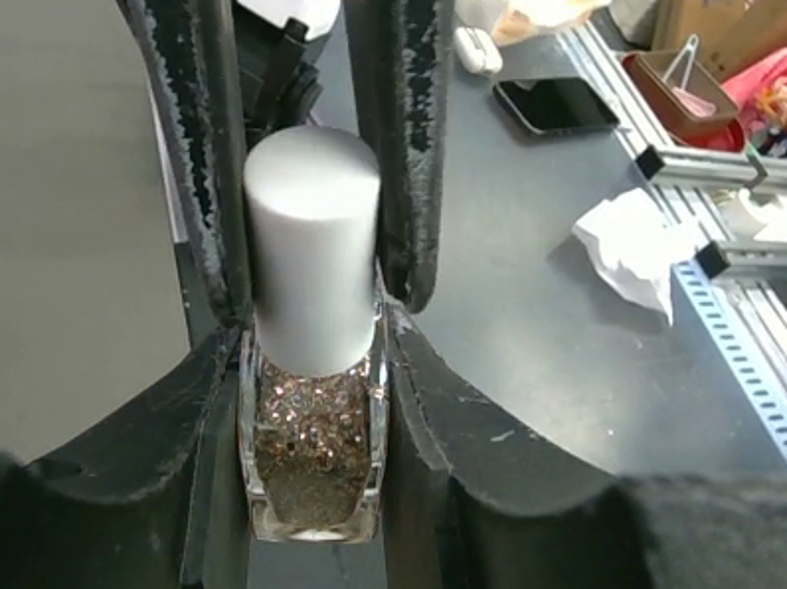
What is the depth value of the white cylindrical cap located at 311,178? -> 85 millimetres, roughly.
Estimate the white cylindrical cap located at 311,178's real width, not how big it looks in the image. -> 13 millimetres
